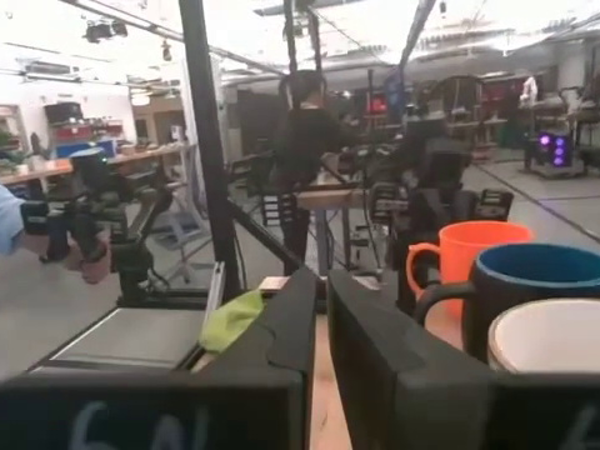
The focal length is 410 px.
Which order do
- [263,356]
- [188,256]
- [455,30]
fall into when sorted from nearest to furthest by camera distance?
[263,356] → [188,256] → [455,30]

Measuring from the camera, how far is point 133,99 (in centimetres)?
490.8

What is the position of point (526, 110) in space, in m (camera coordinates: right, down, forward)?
(2.833, -1.429, 5.156)

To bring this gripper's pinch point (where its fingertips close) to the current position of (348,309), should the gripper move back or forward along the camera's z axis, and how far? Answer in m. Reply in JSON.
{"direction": "back", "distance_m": 0.023}

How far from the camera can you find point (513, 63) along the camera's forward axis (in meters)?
5.01

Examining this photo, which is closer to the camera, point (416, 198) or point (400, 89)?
point (416, 198)

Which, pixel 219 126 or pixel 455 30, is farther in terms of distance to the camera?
pixel 455 30

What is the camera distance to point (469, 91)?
5.09 m

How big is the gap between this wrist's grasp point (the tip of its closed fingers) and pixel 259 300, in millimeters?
724

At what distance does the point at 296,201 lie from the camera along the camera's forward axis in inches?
84.30

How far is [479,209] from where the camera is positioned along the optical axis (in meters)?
0.56

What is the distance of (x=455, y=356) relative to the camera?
65 mm

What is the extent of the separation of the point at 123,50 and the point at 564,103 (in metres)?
5.41

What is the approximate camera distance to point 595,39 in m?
4.91

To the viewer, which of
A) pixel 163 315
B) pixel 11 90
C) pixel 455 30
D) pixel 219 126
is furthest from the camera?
pixel 455 30

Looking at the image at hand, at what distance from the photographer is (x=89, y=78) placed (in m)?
4.64

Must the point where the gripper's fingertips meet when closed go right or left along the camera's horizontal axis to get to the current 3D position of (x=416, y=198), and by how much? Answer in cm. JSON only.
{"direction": "right", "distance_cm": 14.8}

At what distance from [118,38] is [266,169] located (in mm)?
3737

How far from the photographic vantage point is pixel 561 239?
11.541 ft

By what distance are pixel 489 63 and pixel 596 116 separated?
1.47m

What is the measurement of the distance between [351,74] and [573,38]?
9.034ft

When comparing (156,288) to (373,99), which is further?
(373,99)

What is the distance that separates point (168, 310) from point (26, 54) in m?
4.78

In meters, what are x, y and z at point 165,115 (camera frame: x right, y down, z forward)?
(-1.707, -1.387, 5.108)

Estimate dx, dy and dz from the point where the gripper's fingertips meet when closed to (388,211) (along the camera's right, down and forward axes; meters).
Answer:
(0.116, -0.037, 0.465)

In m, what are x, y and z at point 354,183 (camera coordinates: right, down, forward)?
(0.283, -0.220, 2.153)

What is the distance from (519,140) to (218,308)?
549.3 centimetres
